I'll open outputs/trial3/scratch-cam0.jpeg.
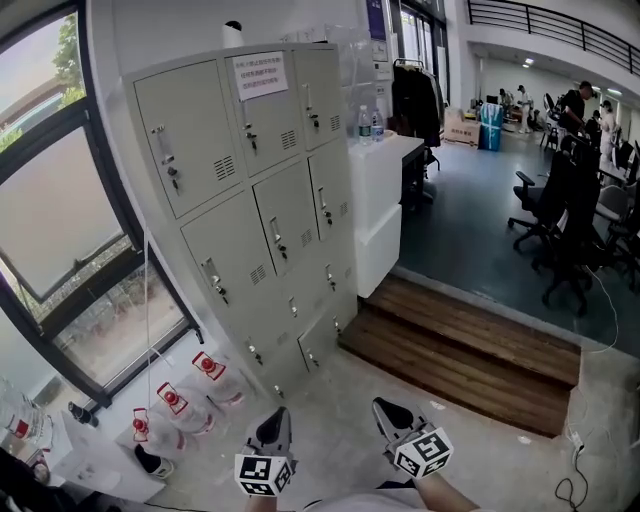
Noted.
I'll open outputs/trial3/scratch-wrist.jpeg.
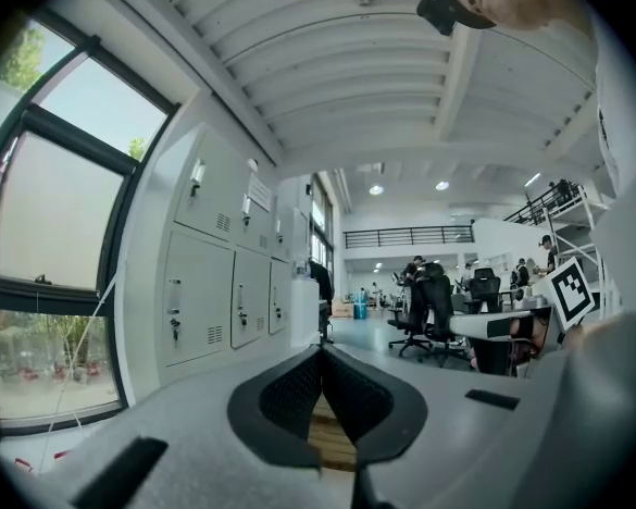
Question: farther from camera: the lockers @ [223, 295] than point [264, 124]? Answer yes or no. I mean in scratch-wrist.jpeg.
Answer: No

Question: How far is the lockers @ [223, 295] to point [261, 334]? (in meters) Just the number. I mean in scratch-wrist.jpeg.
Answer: 0.343

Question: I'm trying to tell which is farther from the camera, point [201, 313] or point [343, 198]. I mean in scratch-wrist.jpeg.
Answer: point [343, 198]

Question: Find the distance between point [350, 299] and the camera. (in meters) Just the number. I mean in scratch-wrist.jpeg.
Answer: 5.272

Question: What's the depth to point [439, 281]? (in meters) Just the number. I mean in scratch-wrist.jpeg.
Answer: 1.507

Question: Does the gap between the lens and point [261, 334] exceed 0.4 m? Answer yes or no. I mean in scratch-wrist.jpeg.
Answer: Yes

